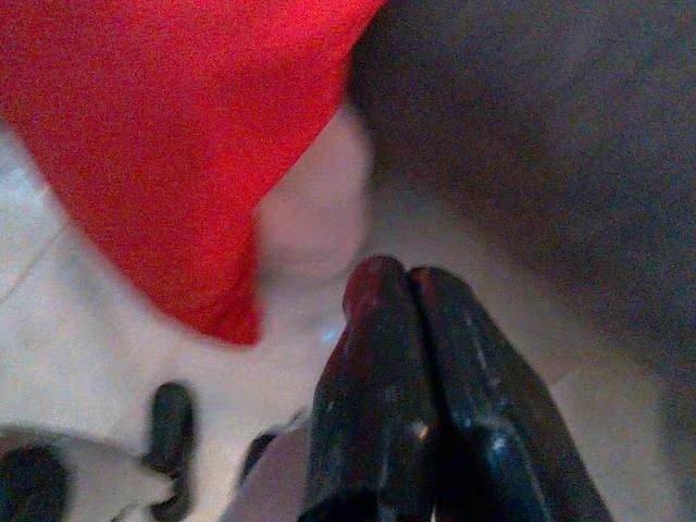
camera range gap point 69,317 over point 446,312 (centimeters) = 62.1
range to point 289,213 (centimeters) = 40.7
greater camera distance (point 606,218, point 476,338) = point 606,218
